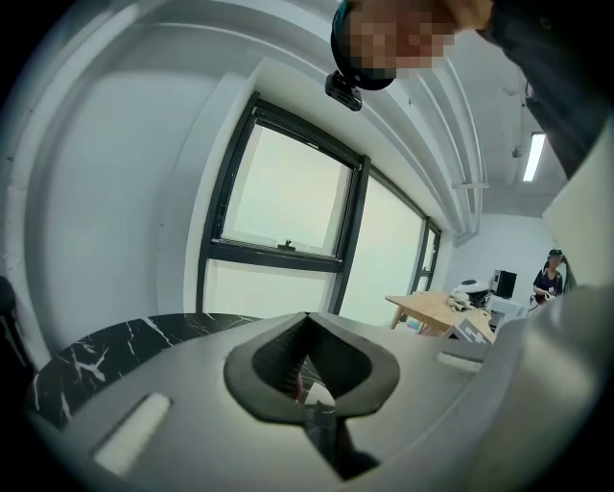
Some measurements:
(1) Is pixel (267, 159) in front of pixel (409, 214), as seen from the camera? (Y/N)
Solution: Y
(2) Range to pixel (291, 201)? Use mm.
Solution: 889
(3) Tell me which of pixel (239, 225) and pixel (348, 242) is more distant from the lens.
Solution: pixel (348, 242)
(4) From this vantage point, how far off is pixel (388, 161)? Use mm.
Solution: 994
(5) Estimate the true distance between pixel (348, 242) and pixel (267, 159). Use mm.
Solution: 777
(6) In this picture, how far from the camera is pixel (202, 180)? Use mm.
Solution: 374
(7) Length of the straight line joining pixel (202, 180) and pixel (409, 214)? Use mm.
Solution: 2072
